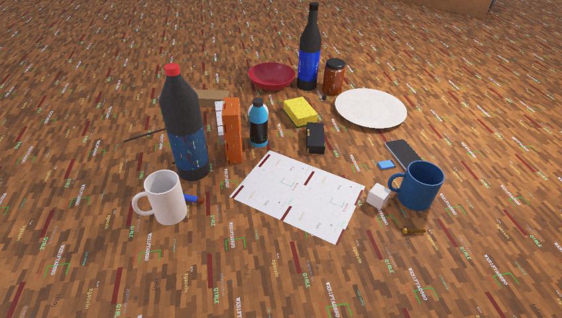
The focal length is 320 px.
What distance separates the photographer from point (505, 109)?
3.834 ft

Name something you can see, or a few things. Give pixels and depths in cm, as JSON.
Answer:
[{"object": "block", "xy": [378, 196], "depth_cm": 79.2}, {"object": "jar", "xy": [333, 76], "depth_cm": 114.5}, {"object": "sponge", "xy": [299, 112], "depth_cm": 105.0}, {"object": "plate", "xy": [370, 108], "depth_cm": 114.3}]

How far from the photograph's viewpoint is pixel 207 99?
110.6cm

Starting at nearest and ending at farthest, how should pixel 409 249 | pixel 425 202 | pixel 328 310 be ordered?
pixel 328 310
pixel 409 249
pixel 425 202

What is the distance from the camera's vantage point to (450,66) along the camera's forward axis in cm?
140.9

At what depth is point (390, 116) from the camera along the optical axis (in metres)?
1.10

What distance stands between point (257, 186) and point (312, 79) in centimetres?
53.1

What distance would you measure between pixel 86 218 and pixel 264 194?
42.8cm

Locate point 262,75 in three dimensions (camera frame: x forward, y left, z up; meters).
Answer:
(1.275, 0.075, 0.331)

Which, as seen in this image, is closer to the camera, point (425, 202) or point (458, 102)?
point (425, 202)

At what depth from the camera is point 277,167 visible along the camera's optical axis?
0.91 m

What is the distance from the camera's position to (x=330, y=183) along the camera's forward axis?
0.88 metres

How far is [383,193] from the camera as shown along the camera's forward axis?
801 mm

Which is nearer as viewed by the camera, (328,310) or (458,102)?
(328,310)

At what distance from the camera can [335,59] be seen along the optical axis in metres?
1.16

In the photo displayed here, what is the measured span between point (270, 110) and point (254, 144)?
202 mm

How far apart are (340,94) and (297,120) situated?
244 mm

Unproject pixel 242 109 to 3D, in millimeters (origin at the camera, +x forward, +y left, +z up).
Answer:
(1122, 135, 172)
